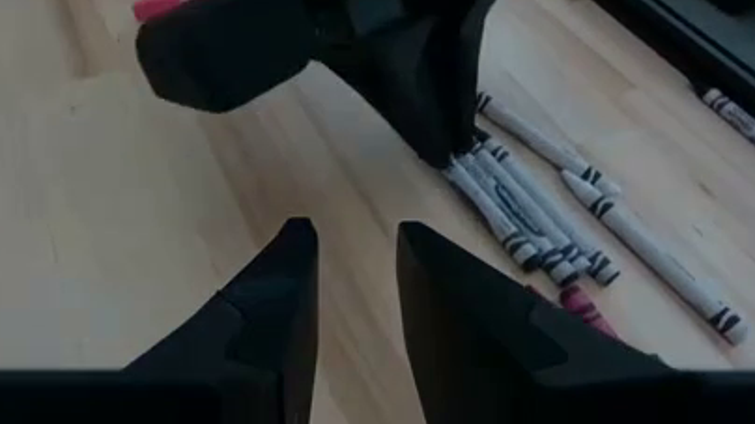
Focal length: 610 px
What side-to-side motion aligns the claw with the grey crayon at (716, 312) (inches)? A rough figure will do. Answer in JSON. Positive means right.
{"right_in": 6}
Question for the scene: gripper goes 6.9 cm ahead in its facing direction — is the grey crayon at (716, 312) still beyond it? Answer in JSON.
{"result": true}
